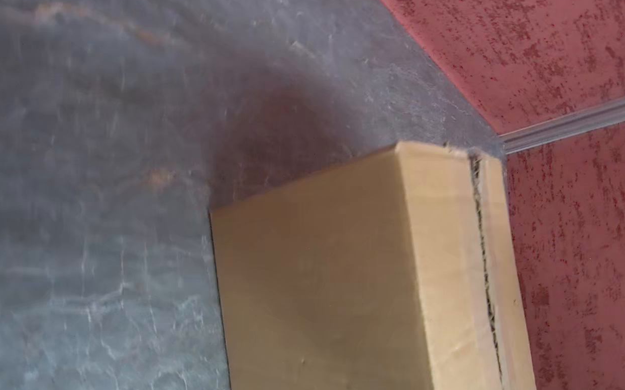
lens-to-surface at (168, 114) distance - 10.0 inches
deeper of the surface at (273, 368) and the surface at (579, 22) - the surface at (579, 22)
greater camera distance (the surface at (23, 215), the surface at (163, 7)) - the surface at (163, 7)
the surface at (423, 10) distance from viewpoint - 22.2 inches
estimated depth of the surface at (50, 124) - 7.9 inches
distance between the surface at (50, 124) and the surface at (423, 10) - 21.1 inches
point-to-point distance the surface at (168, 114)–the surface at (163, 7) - 3.2 inches
